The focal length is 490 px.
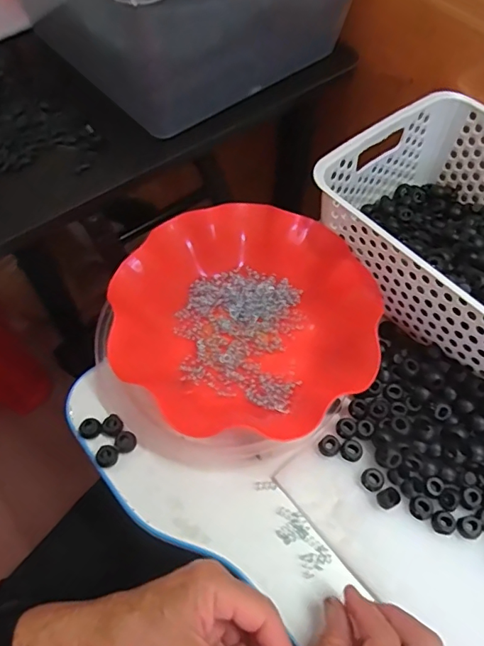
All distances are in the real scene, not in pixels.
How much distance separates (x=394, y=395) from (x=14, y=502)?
3.593 feet

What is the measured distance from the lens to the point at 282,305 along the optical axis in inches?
18.85

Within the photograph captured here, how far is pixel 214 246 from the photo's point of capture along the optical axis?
488 millimetres

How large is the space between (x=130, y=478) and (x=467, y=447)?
27.4 cm

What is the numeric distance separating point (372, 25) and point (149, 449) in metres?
0.506

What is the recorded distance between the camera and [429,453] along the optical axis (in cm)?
40.4

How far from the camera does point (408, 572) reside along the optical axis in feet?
1.218

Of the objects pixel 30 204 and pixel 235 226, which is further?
pixel 235 226

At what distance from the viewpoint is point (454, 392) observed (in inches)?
16.40

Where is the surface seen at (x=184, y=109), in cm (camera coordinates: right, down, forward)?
(-5.3, -19.6, 45.3)

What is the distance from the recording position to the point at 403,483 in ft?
1.286

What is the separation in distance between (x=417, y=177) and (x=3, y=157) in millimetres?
437

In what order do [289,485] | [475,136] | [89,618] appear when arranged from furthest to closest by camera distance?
[475,136]
[289,485]
[89,618]

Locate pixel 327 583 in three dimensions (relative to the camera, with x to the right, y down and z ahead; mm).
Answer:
(65, 196, 372)

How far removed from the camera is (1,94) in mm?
484

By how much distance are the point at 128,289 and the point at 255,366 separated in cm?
13.5

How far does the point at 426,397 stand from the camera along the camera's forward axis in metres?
0.421

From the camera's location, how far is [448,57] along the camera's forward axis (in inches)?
20.69

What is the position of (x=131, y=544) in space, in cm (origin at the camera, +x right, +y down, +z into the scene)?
(-12.1, 24.2, 53.8)

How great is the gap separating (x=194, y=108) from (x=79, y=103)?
116 mm

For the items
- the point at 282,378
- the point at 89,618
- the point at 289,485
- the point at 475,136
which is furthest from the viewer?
the point at 475,136

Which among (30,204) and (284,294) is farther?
(284,294)

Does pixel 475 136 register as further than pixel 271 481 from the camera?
Yes
